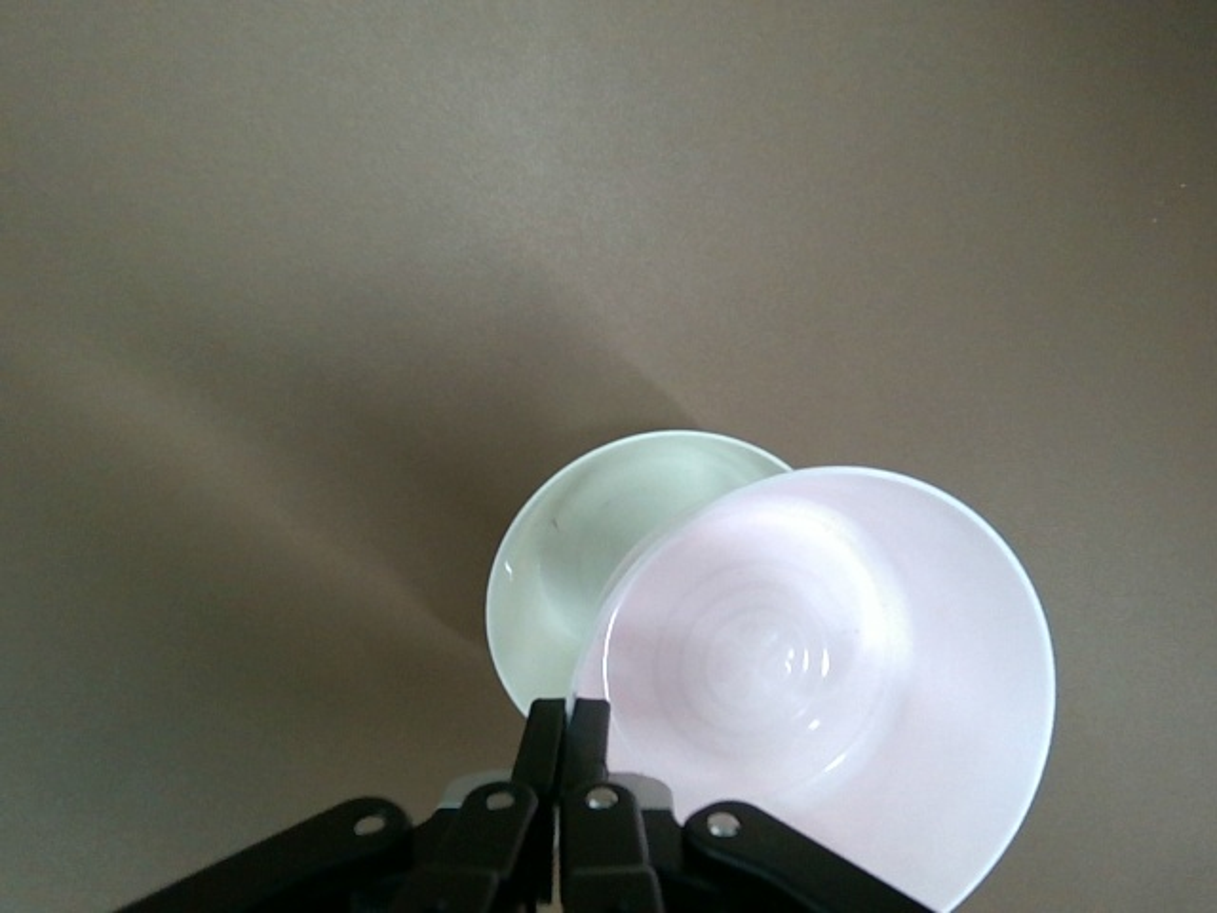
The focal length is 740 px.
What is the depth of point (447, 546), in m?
0.28
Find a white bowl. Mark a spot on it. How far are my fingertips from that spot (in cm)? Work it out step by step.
Where the fingertips would meet: pixel (568, 743), depth ≈ 16.4 cm
White bowl: pixel (628, 489), depth ≈ 26.8 cm
Ahead = object depth − fingertip depth = 26.8 − 16.4 = 10.4 cm
Right of the fingertips ≈ 1.5 cm
Down from the fingertips ≈ -5.3 cm
Total distance = √(ahead² + right² + down²) = √(10.4² + 1.5² + (-5.3)²) = 11.8 cm
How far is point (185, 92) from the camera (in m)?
0.23
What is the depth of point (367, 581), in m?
0.28
